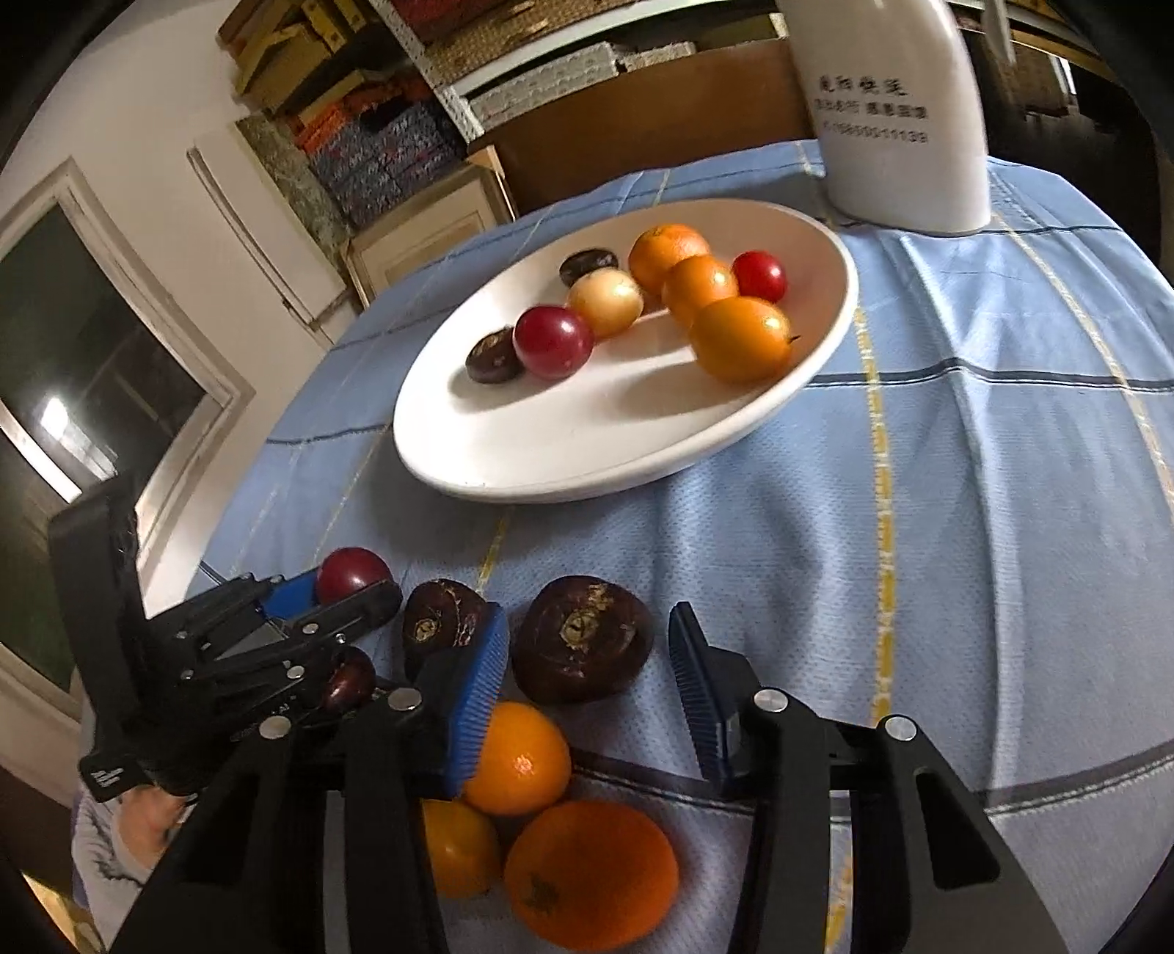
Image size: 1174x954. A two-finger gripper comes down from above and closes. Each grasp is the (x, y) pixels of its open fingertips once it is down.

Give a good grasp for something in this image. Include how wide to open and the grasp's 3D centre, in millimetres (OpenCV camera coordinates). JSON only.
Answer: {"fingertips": [[506, 653], [690, 636]], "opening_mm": 68, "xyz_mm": [0, 49, 146]}

